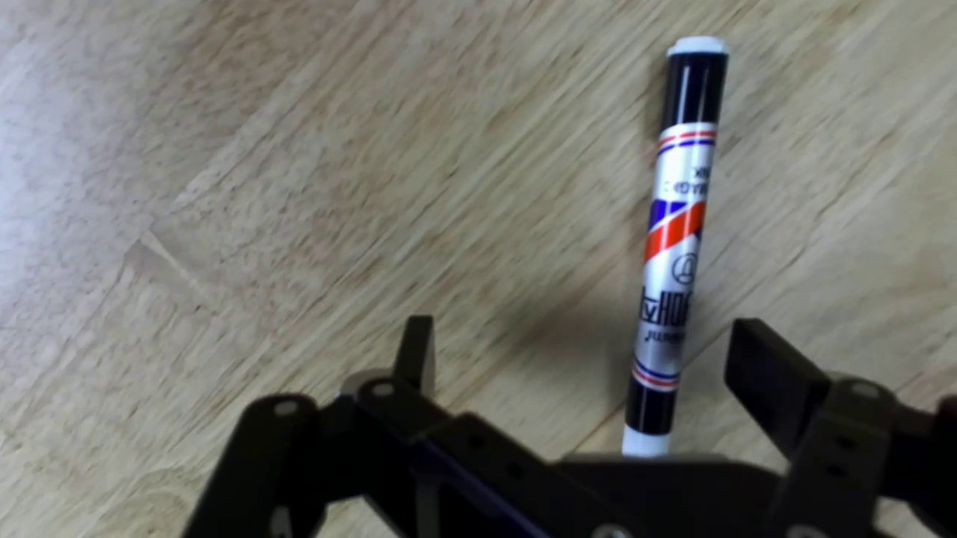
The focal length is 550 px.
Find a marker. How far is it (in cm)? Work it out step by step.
Location: (699, 53)
Edges: (646, 243), (698, 249)
Apparent size = √((698 − 646)² + (249 − 243)²) = 52 px
Actual size ≈ 1.5 cm
Depth = focal length × actual size ÷ apparent size = 550 × 1.5 ÷ 52 = 15.9 cm
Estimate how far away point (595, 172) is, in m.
0.167
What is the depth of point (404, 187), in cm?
16.6
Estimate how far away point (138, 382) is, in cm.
17.8
